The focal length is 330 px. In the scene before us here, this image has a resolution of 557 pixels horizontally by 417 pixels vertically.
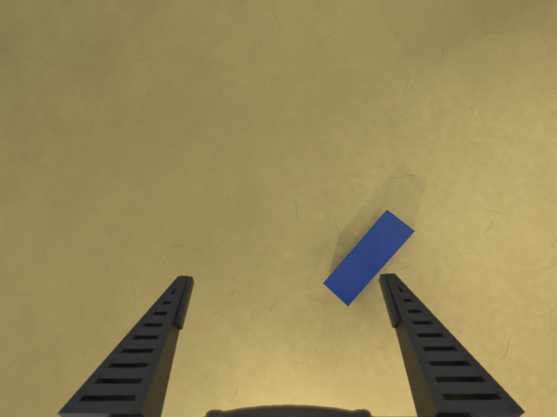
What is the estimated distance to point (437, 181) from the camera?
203 millimetres

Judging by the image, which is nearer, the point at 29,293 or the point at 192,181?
the point at 192,181

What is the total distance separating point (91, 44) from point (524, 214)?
379mm

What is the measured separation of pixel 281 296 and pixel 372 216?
3.23 inches

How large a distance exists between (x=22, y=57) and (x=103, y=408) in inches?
15.54

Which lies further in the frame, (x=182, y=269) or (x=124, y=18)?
(x=124, y=18)

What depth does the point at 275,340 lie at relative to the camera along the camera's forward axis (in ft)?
0.729

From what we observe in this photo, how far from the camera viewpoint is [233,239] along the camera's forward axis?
0.791 feet

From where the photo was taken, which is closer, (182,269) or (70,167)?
(182,269)

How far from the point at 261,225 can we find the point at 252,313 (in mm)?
62

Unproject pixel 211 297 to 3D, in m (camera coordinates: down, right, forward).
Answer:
(0.066, -0.050, 0.241)

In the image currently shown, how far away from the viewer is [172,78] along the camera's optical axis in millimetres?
276

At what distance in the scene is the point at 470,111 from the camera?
0.201 meters

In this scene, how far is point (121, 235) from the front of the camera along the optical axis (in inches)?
10.77

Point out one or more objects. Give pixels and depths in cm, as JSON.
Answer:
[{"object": "block", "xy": [368, 257], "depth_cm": 19.3}]

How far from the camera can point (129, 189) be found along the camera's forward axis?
10.88 inches

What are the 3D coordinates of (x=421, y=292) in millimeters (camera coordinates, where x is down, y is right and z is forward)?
(51, 87, 198)

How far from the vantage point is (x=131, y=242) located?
0.884ft
